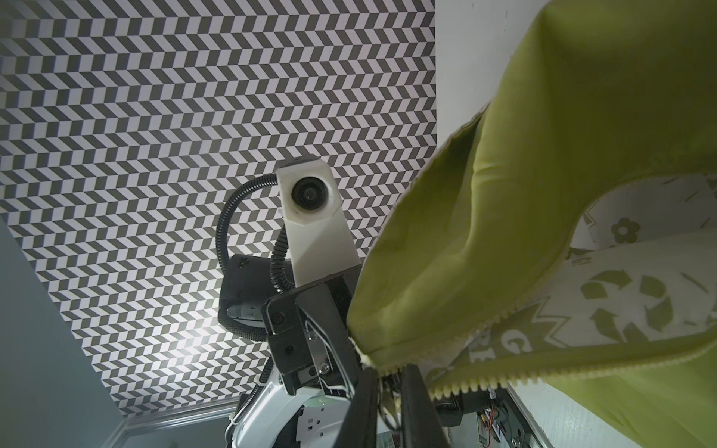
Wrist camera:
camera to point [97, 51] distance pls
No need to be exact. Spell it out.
forty-nine centimetres
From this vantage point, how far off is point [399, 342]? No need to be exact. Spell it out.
nine centimetres
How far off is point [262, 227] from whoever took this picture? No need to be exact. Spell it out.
sixty-four centimetres
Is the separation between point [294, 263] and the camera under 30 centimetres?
yes
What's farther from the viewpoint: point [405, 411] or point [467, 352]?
point [467, 352]
